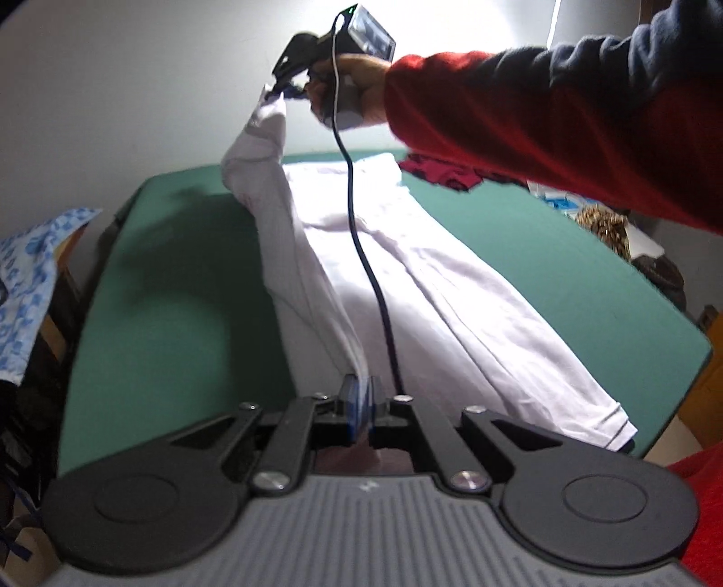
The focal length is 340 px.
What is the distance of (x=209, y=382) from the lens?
23.7cm

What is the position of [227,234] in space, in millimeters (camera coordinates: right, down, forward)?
(-185, -93, 411)

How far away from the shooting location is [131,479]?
0.169 feet

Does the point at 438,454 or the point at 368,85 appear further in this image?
the point at 368,85

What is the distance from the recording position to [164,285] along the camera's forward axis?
0.321m

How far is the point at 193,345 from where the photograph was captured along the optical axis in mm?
263

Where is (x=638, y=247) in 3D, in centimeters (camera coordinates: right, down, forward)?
(92.0, -19.4, 86.2)

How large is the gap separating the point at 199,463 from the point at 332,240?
1.118 ft

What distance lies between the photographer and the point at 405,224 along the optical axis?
0.422 metres

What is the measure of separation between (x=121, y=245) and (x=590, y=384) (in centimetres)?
57.9

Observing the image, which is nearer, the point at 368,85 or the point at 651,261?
the point at 368,85

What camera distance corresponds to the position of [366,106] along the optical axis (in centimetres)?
29.8

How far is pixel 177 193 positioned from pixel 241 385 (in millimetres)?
461

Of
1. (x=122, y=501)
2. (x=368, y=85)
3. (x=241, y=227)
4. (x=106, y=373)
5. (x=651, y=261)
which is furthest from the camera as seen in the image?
(x=651, y=261)

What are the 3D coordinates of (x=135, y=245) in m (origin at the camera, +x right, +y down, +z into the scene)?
(-0.318, -0.081, 0.379)

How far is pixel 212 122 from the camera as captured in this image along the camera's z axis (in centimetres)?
58.4

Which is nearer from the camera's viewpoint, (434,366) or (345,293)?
(434,366)

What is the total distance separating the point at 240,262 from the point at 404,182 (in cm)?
37.4

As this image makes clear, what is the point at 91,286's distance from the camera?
0.653 metres

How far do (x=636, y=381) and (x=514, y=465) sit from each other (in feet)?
1.060

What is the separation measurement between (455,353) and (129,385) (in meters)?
0.276

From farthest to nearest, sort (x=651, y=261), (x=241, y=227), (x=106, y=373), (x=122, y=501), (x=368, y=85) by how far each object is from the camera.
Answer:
(x=651, y=261) > (x=241, y=227) > (x=368, y=85) > (x=106, y=373) > (x=122, y=501)

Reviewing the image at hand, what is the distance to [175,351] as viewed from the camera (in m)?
0.254
